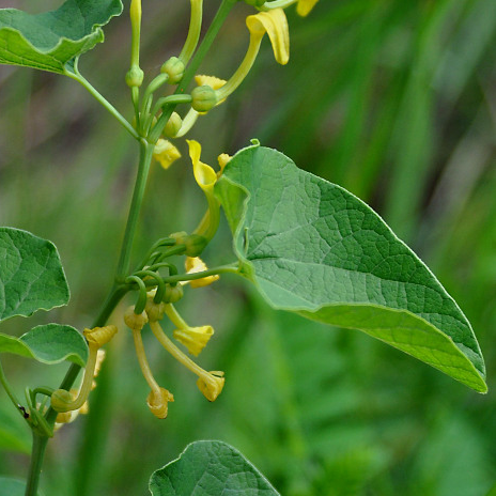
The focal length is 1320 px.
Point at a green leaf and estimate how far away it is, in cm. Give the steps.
Location: (340, 262)
Edges: (222, 174), (485, 386)
Size in the image = √((485 - 222)² + (386 - 174)²) = 338 px
Actual size ≈ 6.4 cm
Depth = focal length × actual size / size in the image = 1320 × 6.4 / 338 = 25.0 cm
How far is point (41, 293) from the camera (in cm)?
27.7
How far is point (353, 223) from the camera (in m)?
0.26
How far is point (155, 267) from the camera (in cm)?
27.0
